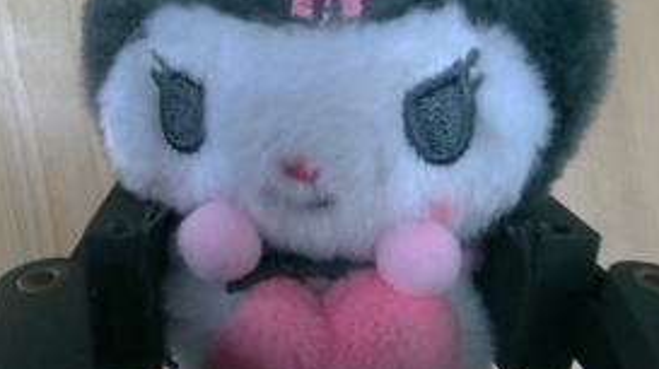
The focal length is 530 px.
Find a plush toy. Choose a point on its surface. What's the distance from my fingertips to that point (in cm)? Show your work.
Where the fingertips would meet: pixel (308, 192), depth ≈ 11.2 cm
Plush toy: pixel (348, 20), depth ≈ 6.5 cm
Forward = object depth - fingertip depth = 6.5 - 11.2 = -4.7 cm
Right of the fingertips ≈ 0.1 cm
Down from the fingertips ≈ -2.5 cm
Straight-line distance = √(forward² + right² + down²) = √((-4.7)² + 0.1² + (-2.5)²) = 5.3 cm
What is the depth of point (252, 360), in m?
0.07
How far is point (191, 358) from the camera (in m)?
0.08
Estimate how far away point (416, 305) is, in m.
0.07
